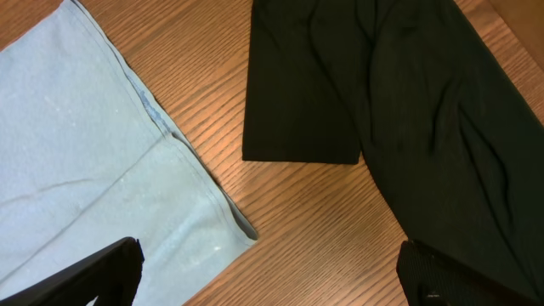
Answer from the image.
range to the spot at (421, 261): 8.1 cm
Distance (the spot at (273, 233), the spot at (105, 53)): 28.0 cm
depth to the spot at (228, 157): 31.5 cm
the spot at (273, 233) range from camera: 31.5 cm
point-to-point distance the spot at (408, 206)–the spot at (39, 167): 42.2 cm
the spot at (39, 167) depth (from camera): 30.6 cm
